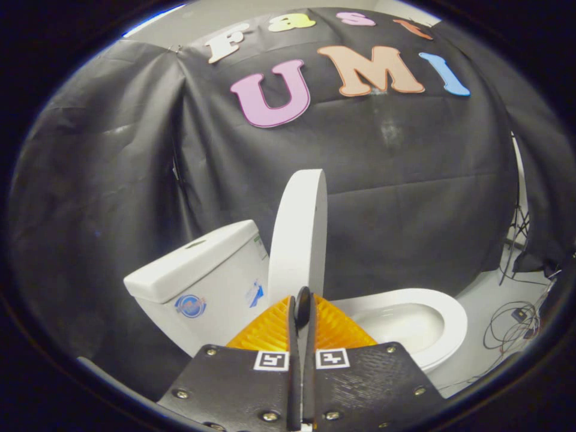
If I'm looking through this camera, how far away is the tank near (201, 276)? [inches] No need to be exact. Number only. 10
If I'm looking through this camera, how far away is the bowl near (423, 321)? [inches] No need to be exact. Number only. 13
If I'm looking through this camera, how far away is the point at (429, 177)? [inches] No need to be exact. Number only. 21
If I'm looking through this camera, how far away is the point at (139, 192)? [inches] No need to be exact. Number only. 19
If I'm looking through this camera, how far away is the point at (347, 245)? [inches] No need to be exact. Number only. 27
